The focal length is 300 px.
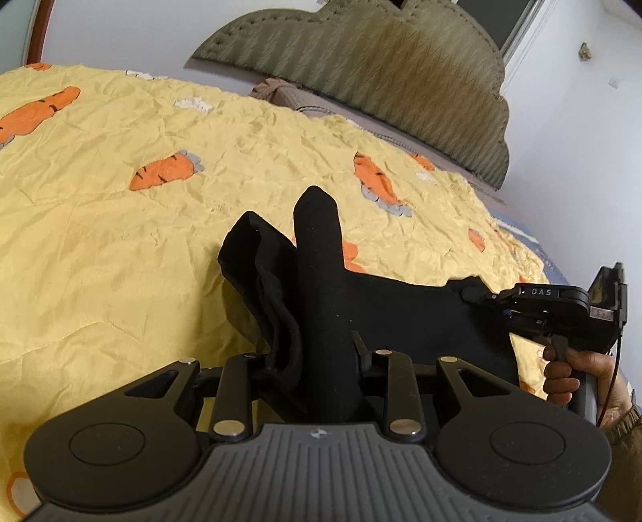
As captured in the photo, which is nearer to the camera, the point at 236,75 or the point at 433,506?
the point at 433,506

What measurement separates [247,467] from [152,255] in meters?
0.190

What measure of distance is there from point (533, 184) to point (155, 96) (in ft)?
7.732

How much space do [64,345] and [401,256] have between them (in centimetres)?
35.5

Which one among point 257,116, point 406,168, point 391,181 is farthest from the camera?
point 406,168

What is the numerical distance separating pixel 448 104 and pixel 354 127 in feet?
3.317

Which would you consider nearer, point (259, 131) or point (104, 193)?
point (104, 193)

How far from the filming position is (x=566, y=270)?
1.538 meters

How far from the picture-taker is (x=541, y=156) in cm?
170.5

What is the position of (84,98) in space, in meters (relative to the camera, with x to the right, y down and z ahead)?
(-0.354, -0.257, 0.297)

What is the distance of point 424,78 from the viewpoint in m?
1.192

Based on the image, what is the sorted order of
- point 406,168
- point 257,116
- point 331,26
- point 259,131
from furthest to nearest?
point 331,26 > point 406,168 > point 257,116 > point 259,131

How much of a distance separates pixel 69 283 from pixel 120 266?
4.1 centimetres

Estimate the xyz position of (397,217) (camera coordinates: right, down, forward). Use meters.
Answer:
(0.119, -0.076, 0.435)

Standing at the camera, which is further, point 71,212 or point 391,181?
point 391,181

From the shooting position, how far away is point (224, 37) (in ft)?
2.830

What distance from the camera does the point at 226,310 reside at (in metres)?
0.198

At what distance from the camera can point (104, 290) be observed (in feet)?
0.524

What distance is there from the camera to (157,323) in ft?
0.545

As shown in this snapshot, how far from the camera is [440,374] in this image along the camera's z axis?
0.087 meters

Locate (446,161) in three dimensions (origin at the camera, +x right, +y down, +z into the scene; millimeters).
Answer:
(737, -608, 1543)

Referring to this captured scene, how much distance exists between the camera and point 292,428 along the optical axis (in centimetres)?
6.1

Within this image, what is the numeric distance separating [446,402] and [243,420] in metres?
0.056
